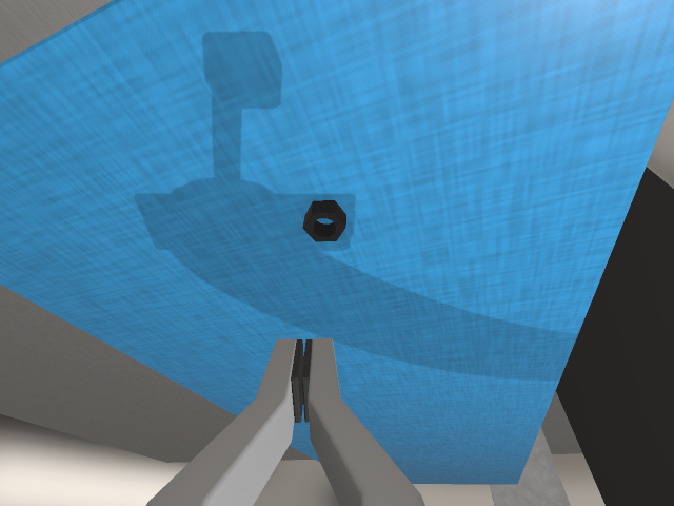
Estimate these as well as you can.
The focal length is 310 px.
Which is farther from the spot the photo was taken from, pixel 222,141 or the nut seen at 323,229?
the nut seen at 323,229
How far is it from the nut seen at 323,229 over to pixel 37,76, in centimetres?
21.7 centimetres
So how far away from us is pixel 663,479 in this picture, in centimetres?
74.0 centimetres
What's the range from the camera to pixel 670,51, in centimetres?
17.4 centimetres
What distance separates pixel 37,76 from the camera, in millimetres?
199 millimetres
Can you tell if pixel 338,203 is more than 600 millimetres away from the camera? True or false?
false
